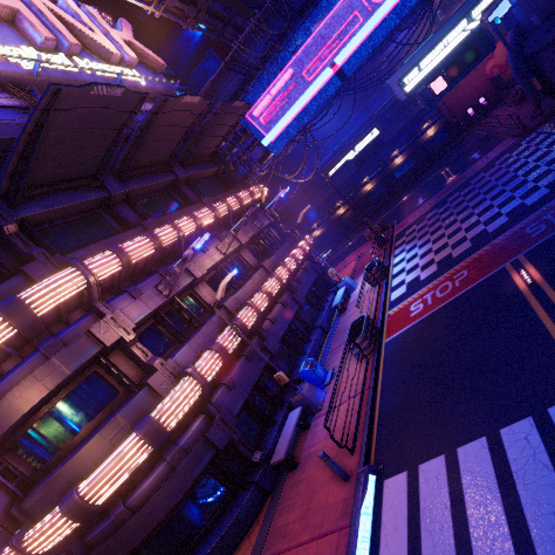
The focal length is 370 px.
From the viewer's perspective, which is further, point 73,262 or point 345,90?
point 345,90

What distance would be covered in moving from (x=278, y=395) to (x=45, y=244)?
10.3 meters

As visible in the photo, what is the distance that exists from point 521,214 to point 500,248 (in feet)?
7.54

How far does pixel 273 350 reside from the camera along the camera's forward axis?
16.8 metres

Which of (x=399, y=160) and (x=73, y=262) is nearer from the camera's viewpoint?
(x=73, y=262)

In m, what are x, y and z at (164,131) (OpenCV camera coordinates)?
(-4.85, -6.37, 17.40)

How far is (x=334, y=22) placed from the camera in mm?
24667

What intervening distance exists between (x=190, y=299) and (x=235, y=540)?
9115 mm

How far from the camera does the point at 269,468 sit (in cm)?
1247

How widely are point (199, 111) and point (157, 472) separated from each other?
1523 cm

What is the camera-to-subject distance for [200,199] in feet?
67.4

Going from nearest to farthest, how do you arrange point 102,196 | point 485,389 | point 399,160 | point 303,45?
point 485,389, point 102,196, point 303,45, point 399,160

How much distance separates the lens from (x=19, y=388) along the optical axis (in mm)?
10500

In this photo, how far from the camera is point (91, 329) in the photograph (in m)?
11.5

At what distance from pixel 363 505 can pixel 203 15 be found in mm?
37887

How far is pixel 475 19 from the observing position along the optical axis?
1121 centimetres

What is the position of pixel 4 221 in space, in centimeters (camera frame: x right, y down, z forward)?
(-777, -156, 1176)

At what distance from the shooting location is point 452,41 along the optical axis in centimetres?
1160

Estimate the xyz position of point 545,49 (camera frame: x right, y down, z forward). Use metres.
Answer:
(16.66, -14.11, 22.18)

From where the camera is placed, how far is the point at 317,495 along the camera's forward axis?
33.2ft

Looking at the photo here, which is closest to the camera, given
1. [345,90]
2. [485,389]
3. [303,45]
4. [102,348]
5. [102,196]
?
[485,389]

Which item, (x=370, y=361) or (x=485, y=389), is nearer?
(x=485, y=389)

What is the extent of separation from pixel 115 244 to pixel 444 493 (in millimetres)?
13150
